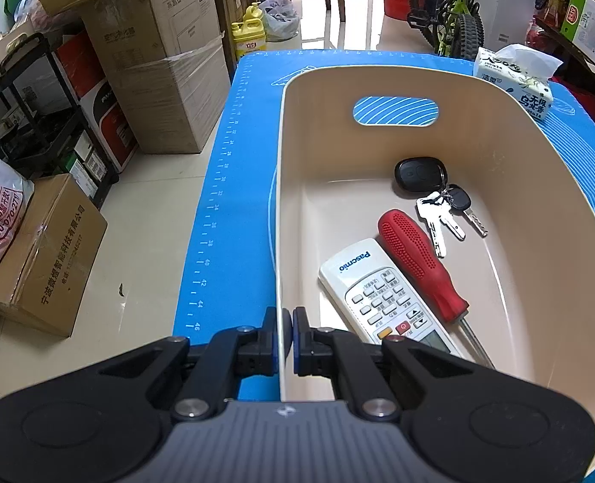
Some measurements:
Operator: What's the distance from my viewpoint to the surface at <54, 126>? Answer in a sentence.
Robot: The camera is 69.0cm from the surface at <54, 126>.
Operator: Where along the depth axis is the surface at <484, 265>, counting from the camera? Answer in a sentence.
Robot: I'd say 24.9cm.
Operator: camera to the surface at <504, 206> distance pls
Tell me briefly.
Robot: Roughly 24.4cm.
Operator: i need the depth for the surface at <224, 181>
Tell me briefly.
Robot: 32.1cm or so.
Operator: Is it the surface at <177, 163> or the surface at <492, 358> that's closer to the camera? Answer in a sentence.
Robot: The closer one is the surface at <492, 358>.
